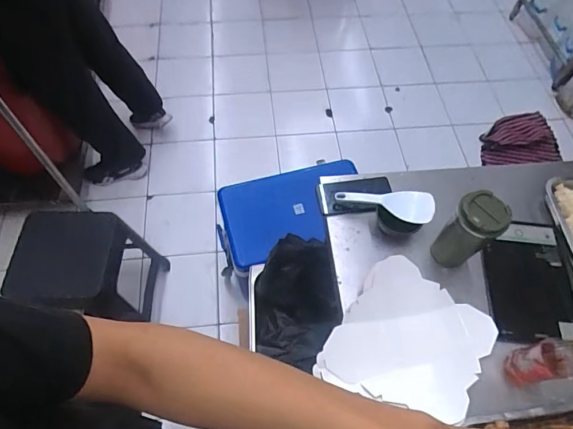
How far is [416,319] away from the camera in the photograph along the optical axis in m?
0.748

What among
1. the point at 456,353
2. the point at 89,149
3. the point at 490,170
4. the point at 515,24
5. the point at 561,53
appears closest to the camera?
the point at 456,353

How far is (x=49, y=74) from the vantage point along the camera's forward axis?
1.423 m

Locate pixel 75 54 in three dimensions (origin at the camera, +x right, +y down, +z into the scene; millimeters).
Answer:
(-715, -546, 1385)

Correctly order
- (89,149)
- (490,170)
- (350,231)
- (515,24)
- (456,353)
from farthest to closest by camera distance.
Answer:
(515,24)
(89,149)
(490,170)
(350,231)
(456,353)

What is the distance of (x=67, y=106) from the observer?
58.26 inches

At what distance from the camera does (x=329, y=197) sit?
89.8 cm

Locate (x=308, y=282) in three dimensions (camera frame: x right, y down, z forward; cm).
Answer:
(5.5, 17.2, 102.2)

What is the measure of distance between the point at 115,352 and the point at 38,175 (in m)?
1.333

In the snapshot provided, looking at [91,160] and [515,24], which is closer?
[91,160]

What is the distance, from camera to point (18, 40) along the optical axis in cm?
135.0

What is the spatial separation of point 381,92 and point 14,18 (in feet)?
5.256

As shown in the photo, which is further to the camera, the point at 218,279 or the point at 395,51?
the point at 395,51

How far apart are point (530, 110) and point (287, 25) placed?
1.326m

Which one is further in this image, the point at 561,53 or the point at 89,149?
the point at 561,53

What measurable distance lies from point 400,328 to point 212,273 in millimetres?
1041

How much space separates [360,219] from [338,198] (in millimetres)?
64

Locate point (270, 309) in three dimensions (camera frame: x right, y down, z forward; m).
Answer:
(-0.042, 0.254, 1.094)

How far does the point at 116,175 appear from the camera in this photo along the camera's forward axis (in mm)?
1681

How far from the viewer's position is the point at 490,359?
0.720 meters

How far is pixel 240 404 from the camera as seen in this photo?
32.1 centimetres

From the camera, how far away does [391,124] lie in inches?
79.70

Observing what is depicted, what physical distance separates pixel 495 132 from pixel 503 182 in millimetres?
1219
